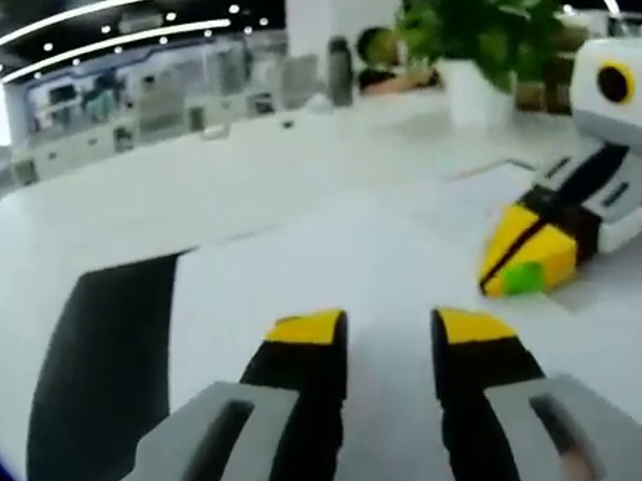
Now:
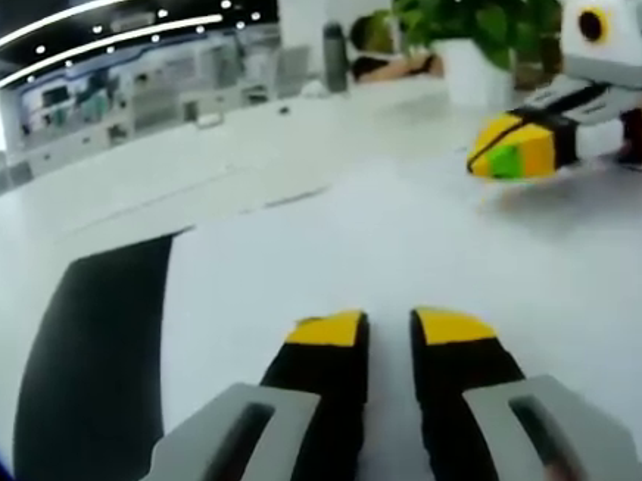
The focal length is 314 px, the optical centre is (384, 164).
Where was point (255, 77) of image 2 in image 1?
[262, 83]
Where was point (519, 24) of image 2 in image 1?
[520, 46]
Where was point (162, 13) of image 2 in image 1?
[171, 16]
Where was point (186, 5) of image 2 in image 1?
[194, 8]
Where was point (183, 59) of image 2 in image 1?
[190, 62]
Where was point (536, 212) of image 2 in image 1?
hidden
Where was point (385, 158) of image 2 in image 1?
[382, 183]
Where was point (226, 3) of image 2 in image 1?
[234, 8]
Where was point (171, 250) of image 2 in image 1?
[177, 269]
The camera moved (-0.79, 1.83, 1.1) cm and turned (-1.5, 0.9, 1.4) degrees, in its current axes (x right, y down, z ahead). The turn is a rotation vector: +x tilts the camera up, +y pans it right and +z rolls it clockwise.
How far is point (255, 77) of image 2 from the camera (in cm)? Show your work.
In image 1: (262, 83)
Lens distortion: too large to triangulate
Depth ≈ 306.8 cm
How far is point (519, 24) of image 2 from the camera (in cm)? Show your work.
In image 1: (520, 46)
Lens distortion: too large to triangulate
Depth ≈ 43.0 cm
